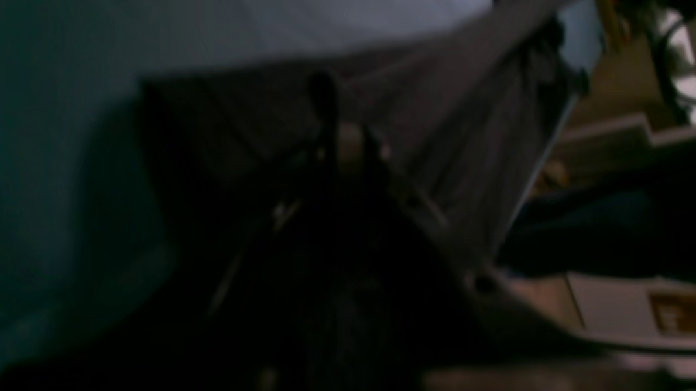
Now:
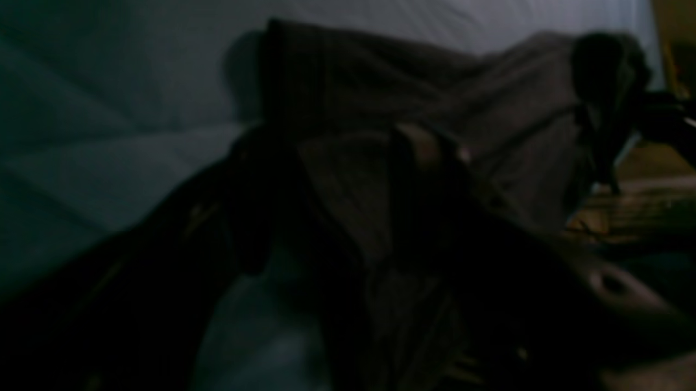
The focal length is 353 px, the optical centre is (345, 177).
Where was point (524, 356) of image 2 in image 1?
on the gripper
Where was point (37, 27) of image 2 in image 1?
out of view
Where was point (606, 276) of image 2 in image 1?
on the gripper
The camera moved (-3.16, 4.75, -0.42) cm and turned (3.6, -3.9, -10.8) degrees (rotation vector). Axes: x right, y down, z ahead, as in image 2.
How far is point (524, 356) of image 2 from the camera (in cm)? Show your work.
Same point in image 1: it moves with the camera, so can't triangulate
Estimated depth ≈ 6.5 cm
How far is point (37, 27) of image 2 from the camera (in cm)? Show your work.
Same point in image 1: out of view, so can't triangulate
Estimated depth ≈ 10.9 cm
